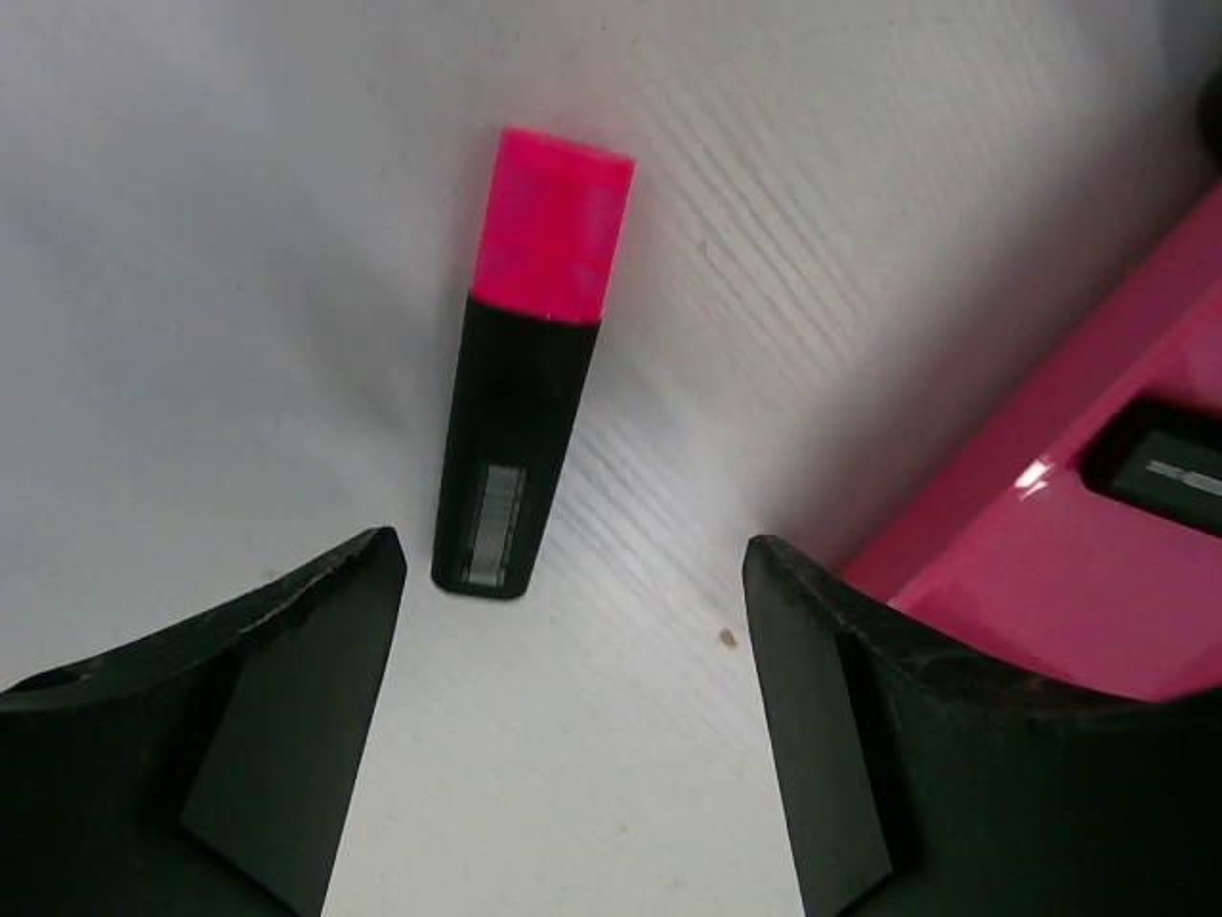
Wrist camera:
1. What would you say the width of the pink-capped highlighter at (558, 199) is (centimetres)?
Roughly 2.6 cm.
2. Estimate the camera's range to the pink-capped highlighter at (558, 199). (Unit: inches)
Roughly 5.5 in.
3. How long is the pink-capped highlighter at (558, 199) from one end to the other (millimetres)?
Roughly 103 mm.
